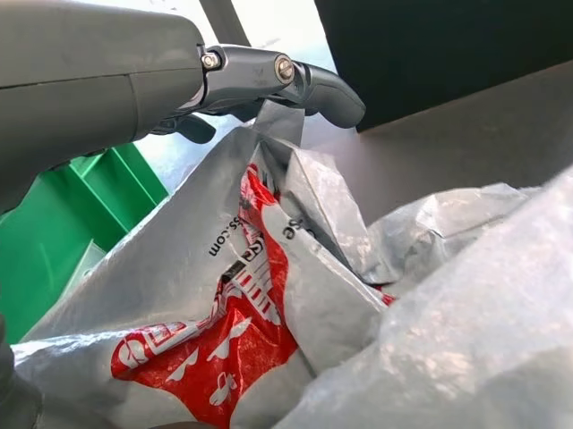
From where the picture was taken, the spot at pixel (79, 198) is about 24 cm away.
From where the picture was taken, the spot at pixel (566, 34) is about 22 cm away.
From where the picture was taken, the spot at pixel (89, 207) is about 24 cm away.
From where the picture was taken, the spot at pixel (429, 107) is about 24 cm away.
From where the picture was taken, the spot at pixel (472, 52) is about 22 cm away.
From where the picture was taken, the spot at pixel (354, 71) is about 23 cm away.
